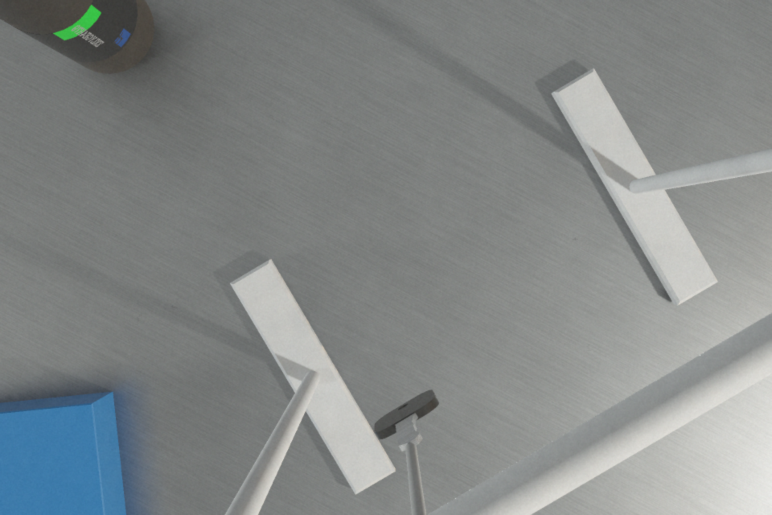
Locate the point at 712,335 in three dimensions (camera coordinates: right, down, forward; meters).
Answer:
(0.216, 0.052, 0.592)

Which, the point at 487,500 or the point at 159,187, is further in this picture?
the point at 159,187

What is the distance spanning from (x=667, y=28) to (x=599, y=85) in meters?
0.06

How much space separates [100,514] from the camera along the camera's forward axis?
1.812 feet

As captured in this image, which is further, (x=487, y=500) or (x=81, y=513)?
(x=81, y=513)

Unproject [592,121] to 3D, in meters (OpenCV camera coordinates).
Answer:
(0.133, -0.087, 0.577)

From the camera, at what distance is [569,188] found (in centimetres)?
59.0

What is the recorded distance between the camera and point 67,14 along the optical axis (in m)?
0.46

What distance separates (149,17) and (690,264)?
1.258 feet

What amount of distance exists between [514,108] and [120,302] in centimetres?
28.9

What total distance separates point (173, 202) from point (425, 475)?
0.805 feet

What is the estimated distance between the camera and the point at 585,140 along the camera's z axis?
0.58 metres

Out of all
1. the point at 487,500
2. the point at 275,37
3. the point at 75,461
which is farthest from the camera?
the point at 275,37

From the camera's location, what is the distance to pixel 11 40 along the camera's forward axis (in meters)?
0.59

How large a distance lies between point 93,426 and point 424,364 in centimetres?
21.2

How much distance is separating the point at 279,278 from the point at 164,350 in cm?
9.2

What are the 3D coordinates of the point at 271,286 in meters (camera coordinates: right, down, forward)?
(-0.074, 0.019, 0.579)

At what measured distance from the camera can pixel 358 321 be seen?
1.941 feet

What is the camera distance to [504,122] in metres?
0.59

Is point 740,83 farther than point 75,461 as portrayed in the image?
Yes

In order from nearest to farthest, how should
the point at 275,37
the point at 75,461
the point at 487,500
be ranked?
the point at 487,500 → the point at 75,461 → the point at 275,37

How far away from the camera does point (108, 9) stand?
49.6cm

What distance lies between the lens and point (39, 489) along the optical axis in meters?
0.55
